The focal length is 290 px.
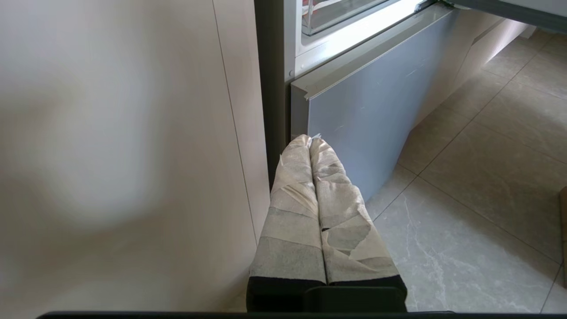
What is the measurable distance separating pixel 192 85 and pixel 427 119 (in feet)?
5.359

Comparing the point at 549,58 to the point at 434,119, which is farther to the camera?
the point at 549,58

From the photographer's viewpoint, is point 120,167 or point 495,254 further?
point 495,254

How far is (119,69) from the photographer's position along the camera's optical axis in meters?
0.326

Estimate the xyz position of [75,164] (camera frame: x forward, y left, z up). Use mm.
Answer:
(353, 254, -3)

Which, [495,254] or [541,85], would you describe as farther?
[541,85]

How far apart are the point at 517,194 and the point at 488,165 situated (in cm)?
18.7

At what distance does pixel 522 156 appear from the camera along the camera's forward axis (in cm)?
151.8

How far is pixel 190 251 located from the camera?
65.4 cm

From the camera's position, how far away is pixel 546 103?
1.818 metres

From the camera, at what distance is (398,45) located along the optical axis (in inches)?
24.77

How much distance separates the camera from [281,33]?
0.457 m

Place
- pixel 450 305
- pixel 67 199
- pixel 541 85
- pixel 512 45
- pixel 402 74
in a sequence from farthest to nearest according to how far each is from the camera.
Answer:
pixel 512 45, pixel 541 85, pixel 450 305, pixel 402 74, pixel 67 199

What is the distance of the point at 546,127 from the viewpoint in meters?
1.670

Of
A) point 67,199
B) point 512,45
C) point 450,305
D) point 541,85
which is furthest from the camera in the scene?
point 512,45

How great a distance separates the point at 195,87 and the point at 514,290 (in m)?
1.312

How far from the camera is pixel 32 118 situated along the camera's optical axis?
29.3 centimetres

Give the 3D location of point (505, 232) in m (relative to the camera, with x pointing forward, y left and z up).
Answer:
(1.220, -0.942, -0.300)

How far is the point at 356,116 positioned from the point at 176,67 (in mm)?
432

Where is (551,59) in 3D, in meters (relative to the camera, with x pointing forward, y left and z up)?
(2.174, -2.018, 0.771)

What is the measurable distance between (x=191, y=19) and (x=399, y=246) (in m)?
1.139

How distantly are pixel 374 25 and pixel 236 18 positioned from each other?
0.373 m

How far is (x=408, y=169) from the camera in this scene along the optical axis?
4.774 feet
